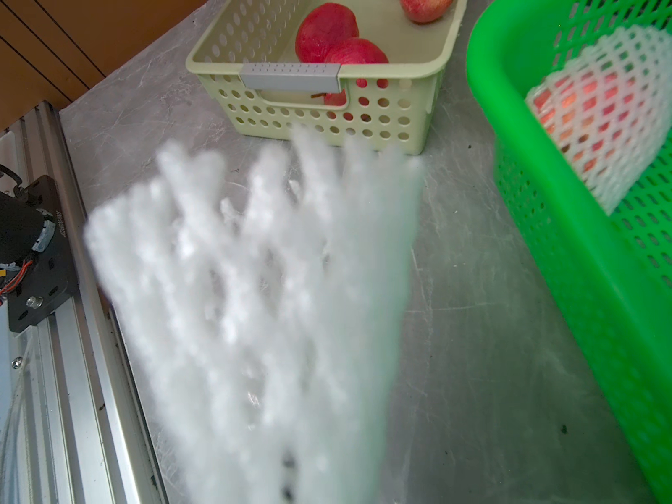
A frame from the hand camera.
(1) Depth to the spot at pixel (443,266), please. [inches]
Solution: 8.2 inches
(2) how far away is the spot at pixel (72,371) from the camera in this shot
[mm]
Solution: 231 millimetres
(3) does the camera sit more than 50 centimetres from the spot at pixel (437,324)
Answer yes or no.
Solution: no
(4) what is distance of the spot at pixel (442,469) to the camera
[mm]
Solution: 165 millimetres
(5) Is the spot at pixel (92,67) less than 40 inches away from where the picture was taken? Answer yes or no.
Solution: yes
